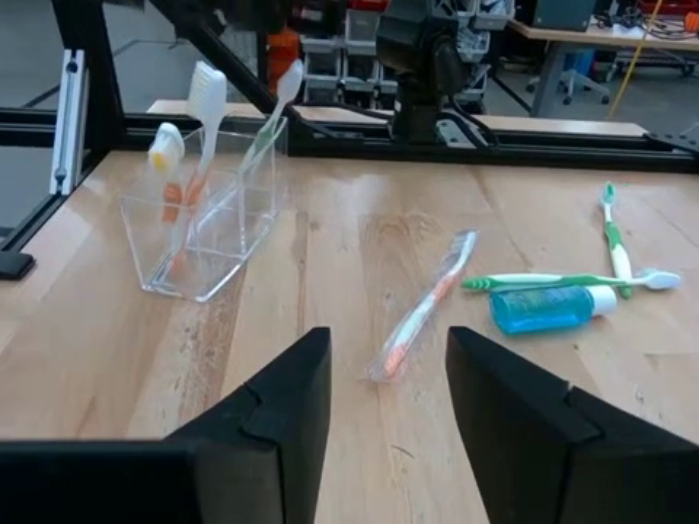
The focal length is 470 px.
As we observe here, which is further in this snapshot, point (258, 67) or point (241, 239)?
point (258, 67)

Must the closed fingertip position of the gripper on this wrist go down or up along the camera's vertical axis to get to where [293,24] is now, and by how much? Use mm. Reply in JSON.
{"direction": "up", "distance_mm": 176}

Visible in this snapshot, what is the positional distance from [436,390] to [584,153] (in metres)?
0.429

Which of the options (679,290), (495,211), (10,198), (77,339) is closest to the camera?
(77,339)

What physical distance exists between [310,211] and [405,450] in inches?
10.27

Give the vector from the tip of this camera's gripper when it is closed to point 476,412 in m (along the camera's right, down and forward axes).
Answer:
(0.014, 0.009, -0.022)

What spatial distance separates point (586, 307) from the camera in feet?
1.106

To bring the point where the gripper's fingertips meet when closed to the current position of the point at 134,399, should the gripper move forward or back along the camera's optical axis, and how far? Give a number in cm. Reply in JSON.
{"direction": "forward", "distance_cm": 16.0}

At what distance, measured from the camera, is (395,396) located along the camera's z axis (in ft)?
0.933

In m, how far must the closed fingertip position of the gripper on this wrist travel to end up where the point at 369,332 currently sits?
0.221

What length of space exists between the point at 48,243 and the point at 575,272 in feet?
1.460

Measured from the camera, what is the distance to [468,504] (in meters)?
0.234

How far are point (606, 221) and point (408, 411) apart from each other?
1.057ft

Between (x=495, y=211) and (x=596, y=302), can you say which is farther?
(x=495, y=211)

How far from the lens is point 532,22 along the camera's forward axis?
1954 millimetres

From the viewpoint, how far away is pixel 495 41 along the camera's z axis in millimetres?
2000

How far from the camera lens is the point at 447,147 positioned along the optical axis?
0.562 metres

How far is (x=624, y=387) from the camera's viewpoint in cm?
30.2

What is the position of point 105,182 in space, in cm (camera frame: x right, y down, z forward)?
(-25.1, -8.2, 47.8)

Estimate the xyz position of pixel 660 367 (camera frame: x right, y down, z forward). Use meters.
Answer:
(0.211, 0.072, 0.318)

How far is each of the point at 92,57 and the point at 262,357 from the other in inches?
15.38

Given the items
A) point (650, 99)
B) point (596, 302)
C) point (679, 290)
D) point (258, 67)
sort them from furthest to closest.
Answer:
point (650, 99) → point (258, 67) → point (679, 290) → point (596, 302)

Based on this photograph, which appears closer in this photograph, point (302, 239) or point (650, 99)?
point (302, 239)

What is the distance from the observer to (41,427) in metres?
0.251

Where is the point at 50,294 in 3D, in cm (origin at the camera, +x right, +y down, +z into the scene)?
(-21.7, 2.4, 33.5)

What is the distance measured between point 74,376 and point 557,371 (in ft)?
0.998

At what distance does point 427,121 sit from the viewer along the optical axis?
55.4cm
